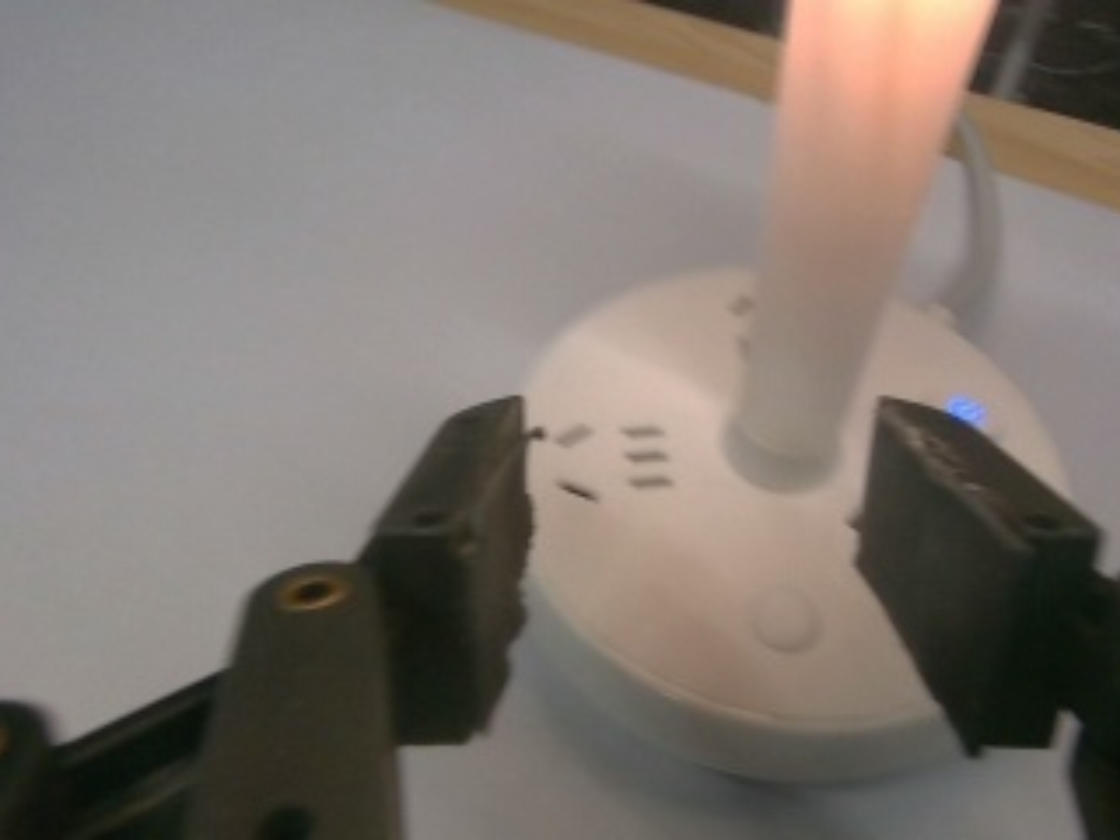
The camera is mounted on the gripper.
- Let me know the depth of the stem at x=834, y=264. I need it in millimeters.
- Approx. 111 millimeters.
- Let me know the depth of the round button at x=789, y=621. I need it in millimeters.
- Approx. 133 millimeters.
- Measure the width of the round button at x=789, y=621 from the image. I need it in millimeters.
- Approx. 11 millimeters.
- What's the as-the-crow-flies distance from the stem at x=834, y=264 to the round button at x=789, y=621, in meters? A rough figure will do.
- Approx. 0.06 meters.
